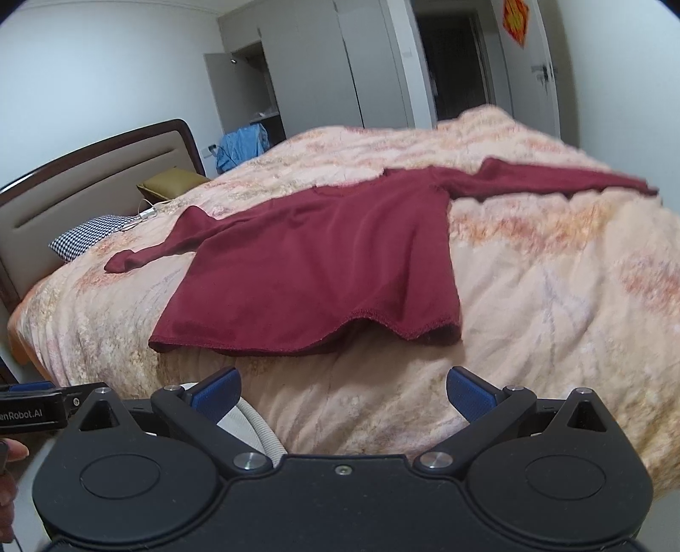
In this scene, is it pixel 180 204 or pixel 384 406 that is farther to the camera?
pixel 180 204

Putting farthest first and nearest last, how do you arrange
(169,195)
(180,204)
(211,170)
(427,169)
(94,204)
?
(211,170)
(169,195)
(94,204)
(180,204)
(427,169)

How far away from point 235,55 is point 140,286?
11.655 ft

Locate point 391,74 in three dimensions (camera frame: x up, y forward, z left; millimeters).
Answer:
(2032, 2433, -441)

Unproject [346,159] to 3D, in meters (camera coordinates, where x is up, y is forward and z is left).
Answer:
(0.479, 1.075, -0.008)

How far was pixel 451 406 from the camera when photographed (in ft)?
0.721

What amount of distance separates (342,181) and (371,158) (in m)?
0.267

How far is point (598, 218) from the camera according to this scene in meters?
0.311

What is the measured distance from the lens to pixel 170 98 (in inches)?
80.54

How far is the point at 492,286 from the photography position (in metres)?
0.286

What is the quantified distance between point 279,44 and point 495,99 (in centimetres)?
277.9

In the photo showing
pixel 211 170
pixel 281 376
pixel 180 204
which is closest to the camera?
pixel 281 376

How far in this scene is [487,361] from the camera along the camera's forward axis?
227 mm

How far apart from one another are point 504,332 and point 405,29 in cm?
313.3

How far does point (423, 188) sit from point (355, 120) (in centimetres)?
270.8

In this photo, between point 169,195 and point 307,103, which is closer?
point 169,195

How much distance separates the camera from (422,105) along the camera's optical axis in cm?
255.4

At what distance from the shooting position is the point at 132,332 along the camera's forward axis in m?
0.390

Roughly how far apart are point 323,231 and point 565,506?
454 mm

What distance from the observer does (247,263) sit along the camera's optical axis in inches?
16.70

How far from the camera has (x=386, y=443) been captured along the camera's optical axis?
0.228 m

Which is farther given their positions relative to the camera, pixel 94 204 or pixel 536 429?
pixel 94 204

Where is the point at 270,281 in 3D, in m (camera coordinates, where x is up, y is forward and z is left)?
(0.013, 0.380, 0.090)
